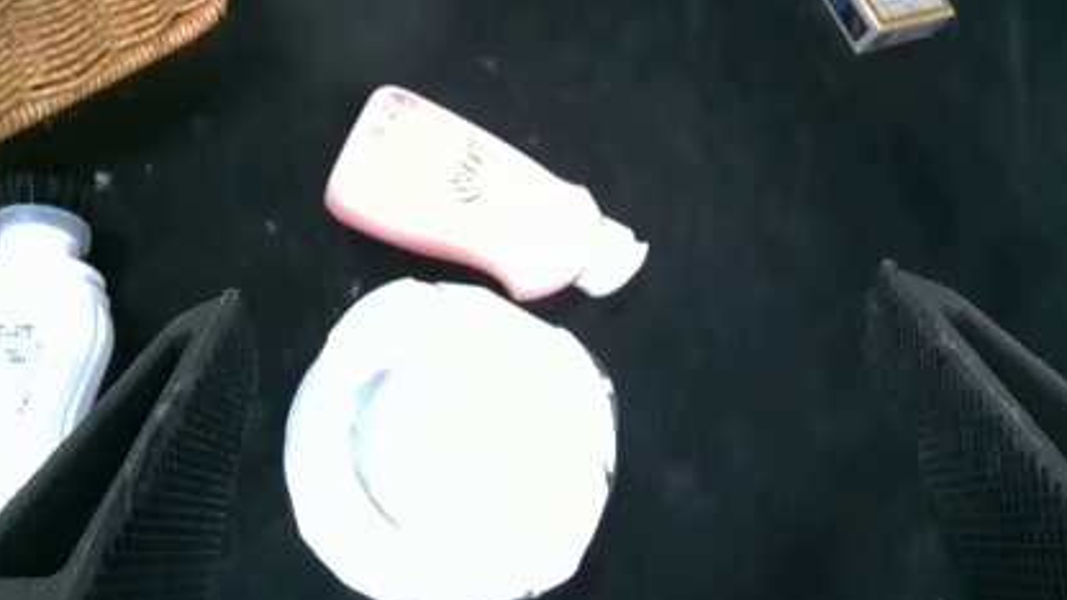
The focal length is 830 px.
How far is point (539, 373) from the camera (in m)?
0.261
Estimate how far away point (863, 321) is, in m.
0.359
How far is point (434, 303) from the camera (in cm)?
25.6
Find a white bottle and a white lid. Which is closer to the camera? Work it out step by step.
White bottle: pixel (26, 329), depth ≈ 21.7 cm
White lid: pixel (619, 252), depth ≈ 30.5 cm
Depths: 21.7 < 30.5
Closer: white bottle
